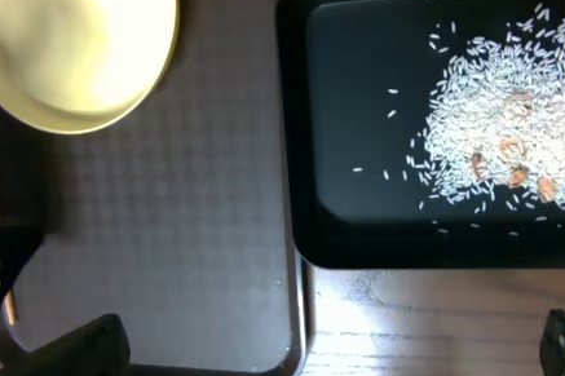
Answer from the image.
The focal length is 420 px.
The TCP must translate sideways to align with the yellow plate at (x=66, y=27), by twenty centimetres to the left.
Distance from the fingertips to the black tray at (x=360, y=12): twenty-five centimetres.
